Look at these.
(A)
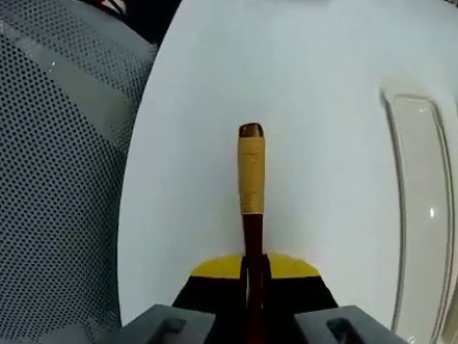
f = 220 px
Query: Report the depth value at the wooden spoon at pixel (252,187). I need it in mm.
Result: 124mm
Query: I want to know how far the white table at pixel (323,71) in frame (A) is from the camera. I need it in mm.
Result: 137mm
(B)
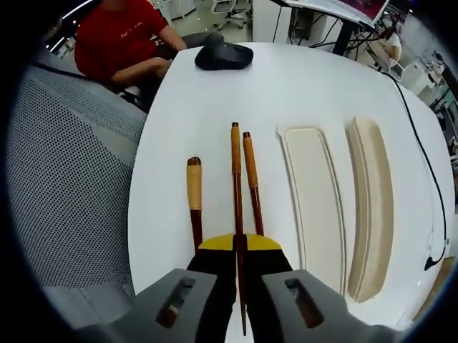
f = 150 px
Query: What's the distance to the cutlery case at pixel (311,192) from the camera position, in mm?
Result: 138mm
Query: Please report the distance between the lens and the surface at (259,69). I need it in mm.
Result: 202mm
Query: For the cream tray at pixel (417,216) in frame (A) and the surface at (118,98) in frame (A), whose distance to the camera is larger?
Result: The surface at (118,98) in frame (A)
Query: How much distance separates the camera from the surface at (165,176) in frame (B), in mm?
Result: 156mm
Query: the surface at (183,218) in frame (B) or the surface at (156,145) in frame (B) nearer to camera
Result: The surface at (183,218) in frame (B)
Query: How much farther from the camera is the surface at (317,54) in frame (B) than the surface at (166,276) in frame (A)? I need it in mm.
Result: 91mm
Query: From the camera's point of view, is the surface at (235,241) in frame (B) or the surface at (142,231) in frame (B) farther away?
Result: The surface at (142,231) in frame (B)
